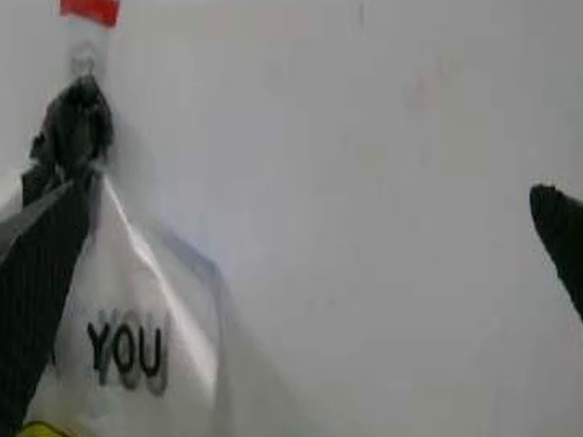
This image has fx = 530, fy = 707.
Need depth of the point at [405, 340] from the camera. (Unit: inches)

19.1 in

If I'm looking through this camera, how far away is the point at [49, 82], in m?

0.489 m

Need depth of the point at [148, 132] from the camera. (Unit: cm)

48.8 cm

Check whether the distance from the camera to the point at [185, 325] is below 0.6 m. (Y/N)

Y

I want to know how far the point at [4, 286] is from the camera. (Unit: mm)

85 mm

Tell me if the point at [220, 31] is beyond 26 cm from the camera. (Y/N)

Y

